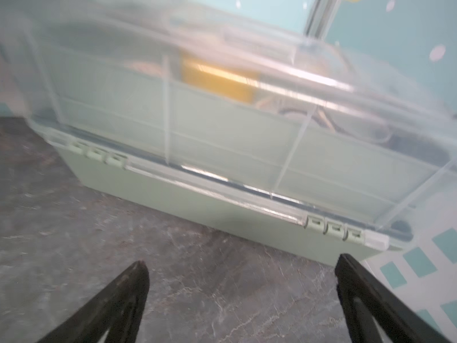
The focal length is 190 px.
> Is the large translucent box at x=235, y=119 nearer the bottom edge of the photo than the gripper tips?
no
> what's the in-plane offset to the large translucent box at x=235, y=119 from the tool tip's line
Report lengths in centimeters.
left 0.4cm, up 4.8cm
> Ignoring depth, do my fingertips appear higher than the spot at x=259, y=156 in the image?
no
